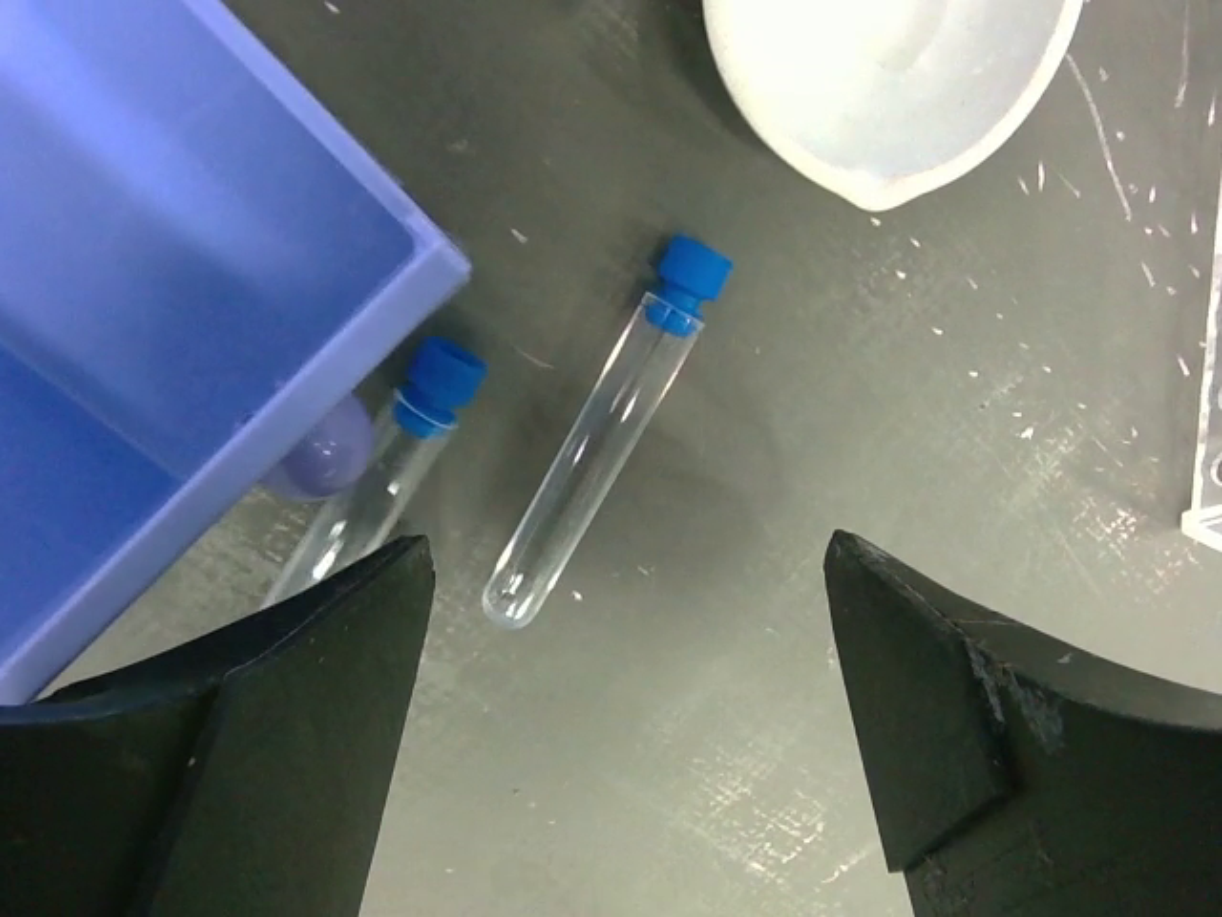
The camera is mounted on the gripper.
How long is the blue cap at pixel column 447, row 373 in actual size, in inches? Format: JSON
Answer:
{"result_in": 0.8}
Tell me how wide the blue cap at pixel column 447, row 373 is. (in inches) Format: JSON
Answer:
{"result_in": 0.5}
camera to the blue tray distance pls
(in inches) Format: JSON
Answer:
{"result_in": 5.2}
